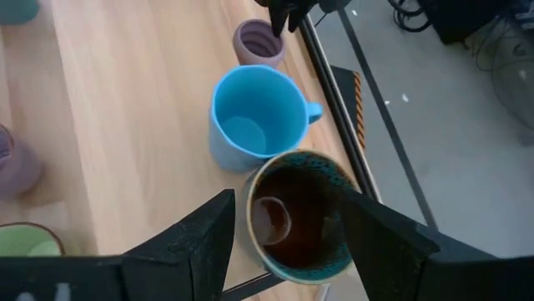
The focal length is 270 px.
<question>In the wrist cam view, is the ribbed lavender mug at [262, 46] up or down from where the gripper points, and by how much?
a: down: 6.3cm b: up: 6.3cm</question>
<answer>b: up: 6.3cm</answer>
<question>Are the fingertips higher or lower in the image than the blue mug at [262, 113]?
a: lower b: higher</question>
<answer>a: lower</answer>
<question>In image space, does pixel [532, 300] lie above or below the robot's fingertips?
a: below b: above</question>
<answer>a: below</answer>
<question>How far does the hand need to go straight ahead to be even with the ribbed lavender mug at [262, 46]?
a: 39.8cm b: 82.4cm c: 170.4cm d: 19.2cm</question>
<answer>a: 39.8cm</answer>
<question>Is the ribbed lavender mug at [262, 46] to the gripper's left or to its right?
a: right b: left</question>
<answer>b: left</answer>
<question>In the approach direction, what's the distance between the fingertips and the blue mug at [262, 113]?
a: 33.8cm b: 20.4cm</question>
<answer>b: 20.4cm</answer>
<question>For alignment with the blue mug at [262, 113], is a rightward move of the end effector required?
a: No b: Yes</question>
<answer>a: No</answer>
